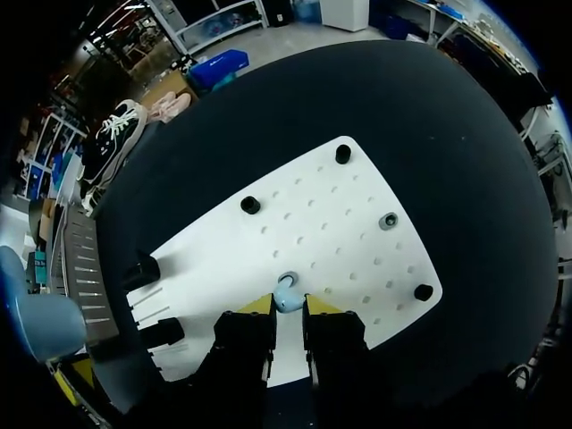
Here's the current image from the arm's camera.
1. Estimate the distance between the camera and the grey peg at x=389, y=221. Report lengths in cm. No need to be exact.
12 centimeters
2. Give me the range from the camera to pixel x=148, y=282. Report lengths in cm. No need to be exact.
14 centimeters
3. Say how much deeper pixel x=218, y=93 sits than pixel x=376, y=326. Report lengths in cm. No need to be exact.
8 centimeters
